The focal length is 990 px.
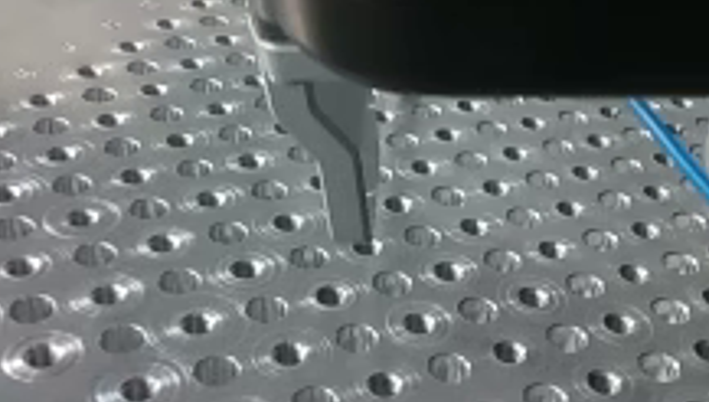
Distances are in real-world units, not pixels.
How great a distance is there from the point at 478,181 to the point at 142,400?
0.11 m

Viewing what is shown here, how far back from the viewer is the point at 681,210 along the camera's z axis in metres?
0.26

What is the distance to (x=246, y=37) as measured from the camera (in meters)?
0.32

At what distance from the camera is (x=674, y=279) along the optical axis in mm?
229

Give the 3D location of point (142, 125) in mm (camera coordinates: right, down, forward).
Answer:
(-55, -20, 269)

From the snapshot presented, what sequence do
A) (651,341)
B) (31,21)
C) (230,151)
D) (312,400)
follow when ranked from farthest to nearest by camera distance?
(31,21) → (230,151) → (651,341) → (312,400)

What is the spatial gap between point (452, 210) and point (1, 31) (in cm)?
15.1

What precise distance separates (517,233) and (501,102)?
0.07m

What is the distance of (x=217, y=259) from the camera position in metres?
0.22

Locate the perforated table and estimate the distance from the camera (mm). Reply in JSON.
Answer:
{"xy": [102, 155], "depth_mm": 255}

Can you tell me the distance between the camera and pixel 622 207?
0.26 meters

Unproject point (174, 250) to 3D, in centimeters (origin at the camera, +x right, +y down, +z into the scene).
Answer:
(-3.9, 1.1, 22.6)

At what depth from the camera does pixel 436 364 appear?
0.660 feet

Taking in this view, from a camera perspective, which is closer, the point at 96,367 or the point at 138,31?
the point at 96,367

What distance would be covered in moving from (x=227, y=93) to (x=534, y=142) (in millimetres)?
89

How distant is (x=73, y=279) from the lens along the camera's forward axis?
21.5 centimetres

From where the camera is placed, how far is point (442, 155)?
0.882 ft

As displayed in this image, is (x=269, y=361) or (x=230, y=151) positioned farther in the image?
(x=230, y=151)
